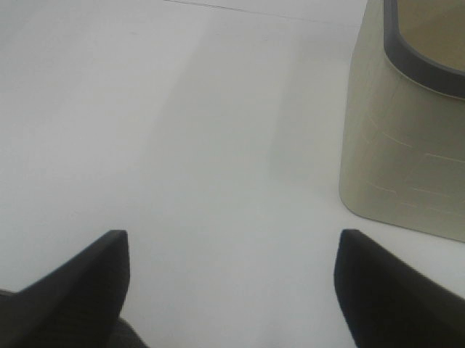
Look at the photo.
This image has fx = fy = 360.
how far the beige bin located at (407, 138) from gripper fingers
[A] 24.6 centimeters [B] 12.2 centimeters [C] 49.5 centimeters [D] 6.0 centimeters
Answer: A
